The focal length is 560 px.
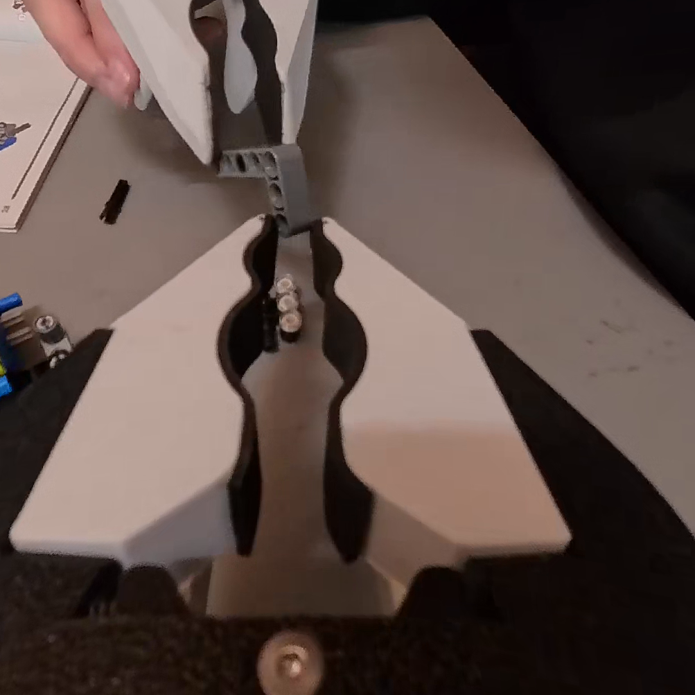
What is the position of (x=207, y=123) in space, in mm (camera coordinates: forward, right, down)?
(150, -41, -65)

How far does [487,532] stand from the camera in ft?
0.231

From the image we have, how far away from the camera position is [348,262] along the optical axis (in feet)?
0.375

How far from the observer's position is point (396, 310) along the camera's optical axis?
0.102 metres

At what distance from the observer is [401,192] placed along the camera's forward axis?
0.249 meters

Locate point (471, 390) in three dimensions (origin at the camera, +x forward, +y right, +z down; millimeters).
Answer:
(88, 18, 5)

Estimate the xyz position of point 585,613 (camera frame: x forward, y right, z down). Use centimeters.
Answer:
(6.4, 2.4, 2.7)

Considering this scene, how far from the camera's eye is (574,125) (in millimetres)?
247

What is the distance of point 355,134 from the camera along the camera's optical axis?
0.265 m

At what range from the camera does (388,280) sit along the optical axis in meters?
0.110

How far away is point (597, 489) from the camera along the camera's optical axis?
7.6cm

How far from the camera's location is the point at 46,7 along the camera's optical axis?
0.177 m
